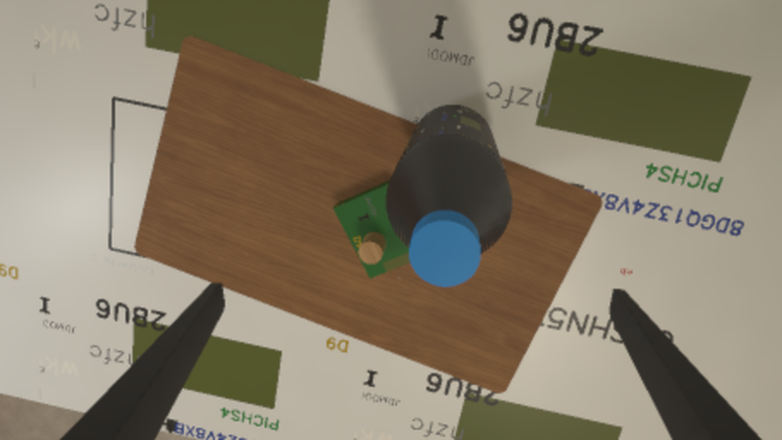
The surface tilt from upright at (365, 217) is 90 deg.
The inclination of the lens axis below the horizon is 68 deg.
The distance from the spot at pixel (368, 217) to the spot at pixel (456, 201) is 8in.
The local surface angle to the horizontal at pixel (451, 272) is 0 deg.
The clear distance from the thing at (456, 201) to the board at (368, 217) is 1in.
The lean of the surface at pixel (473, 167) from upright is 26 deg.
